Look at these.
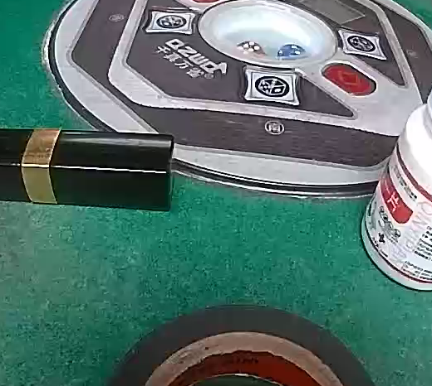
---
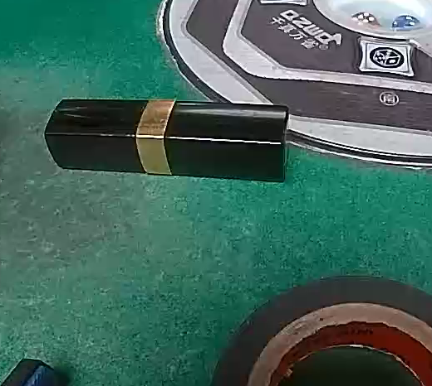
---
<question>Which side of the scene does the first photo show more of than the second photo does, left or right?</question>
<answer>Right</answer>
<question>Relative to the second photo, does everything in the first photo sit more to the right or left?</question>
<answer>Left</answer>
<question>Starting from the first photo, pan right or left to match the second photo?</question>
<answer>Left</answer>
